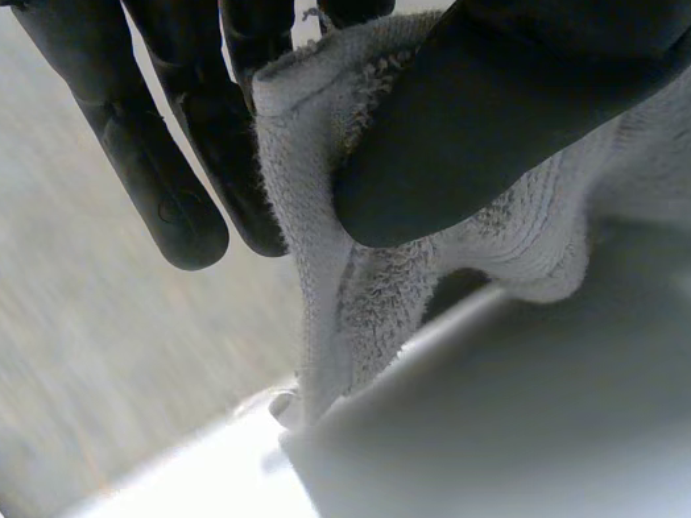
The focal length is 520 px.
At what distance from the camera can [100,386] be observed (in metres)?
0.52

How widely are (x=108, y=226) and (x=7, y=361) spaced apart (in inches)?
6.58

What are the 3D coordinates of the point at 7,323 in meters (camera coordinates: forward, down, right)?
(0.499, 0.064, -0.335)

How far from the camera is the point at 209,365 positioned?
548 mm

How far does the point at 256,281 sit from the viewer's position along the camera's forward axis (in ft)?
1.82

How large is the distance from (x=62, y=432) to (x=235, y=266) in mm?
243

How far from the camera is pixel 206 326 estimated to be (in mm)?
545

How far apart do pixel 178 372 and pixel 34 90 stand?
315 millimetres

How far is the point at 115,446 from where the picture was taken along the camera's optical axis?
52.9cm

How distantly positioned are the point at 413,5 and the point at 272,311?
0.38m

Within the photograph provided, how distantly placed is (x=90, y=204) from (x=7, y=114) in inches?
4.50

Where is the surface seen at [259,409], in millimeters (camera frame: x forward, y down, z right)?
(541, 158, -91)

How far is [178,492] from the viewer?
451 millimetres

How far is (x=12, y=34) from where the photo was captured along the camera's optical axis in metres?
0.49

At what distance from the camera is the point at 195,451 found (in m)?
0.52

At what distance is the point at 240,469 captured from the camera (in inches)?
17.03

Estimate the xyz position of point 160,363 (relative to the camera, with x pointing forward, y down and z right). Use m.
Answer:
(0.536, 0.109, -0.194)

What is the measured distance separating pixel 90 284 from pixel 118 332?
0.06 metres
